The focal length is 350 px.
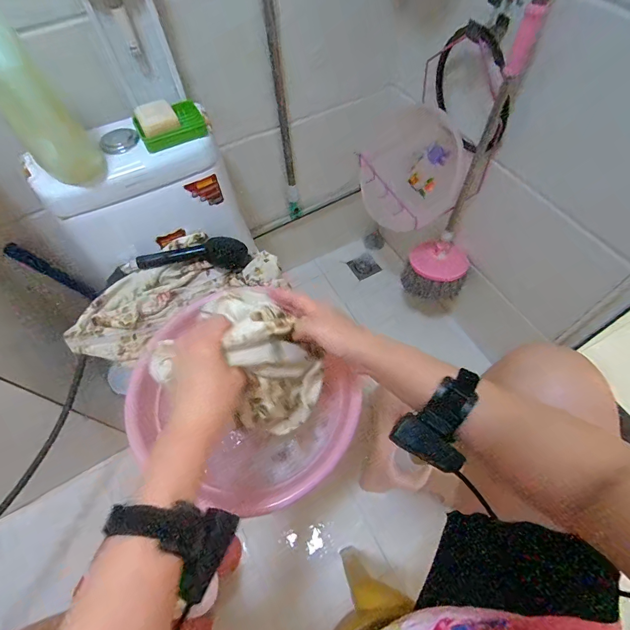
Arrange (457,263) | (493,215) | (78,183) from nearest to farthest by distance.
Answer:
(78,183) < (493,215) < (457,263)

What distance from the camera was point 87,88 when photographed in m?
0.642

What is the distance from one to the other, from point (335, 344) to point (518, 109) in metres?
0.636

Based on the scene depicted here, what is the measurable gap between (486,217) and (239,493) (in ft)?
2.775

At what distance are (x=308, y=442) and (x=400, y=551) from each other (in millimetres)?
604

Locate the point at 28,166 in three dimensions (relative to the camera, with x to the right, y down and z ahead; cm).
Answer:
(-50.1, -25.9, 61.9)

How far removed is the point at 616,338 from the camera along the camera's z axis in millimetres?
686

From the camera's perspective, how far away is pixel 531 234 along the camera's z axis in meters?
0.824

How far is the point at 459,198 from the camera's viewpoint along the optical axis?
93.1 cm

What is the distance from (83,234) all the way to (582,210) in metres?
0.937

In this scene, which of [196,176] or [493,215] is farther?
[493,215]

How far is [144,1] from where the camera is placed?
23.38 inches

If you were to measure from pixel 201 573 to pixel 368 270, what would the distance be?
123.6cm

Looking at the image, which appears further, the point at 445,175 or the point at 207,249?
the point at 445,175

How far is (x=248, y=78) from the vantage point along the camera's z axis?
845 mm

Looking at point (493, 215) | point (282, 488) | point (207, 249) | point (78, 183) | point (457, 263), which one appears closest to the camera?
point (282, 488)

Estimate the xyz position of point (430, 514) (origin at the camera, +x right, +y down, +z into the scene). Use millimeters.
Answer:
(308, 529, 940)

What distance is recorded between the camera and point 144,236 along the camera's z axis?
712 millimetres

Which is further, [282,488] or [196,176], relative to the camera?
[196,176]

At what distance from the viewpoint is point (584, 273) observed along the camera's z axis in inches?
30.50

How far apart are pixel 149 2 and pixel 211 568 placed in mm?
824

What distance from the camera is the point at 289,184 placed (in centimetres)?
105.1

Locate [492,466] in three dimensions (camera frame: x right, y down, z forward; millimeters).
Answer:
(188, 160, 374)
